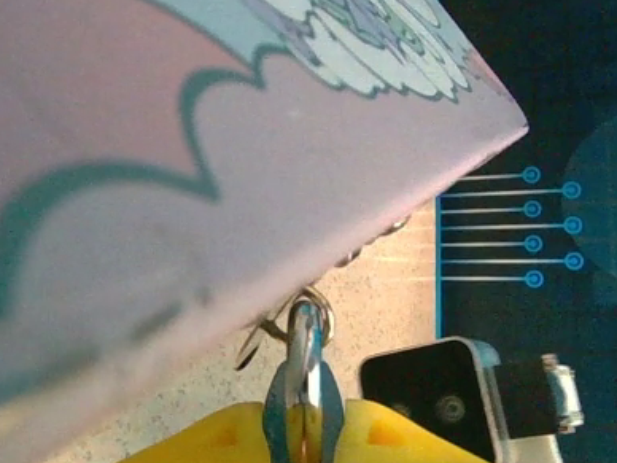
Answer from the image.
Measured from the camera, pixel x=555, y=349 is 0.633 meters away.
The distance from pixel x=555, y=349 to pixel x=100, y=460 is 0.542 meters.
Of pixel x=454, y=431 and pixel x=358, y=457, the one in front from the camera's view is pixel x=358, y=457.
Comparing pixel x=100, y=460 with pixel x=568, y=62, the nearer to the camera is pixel x=100, y=460.
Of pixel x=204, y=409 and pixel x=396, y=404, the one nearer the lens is pixel x=396, y=404.
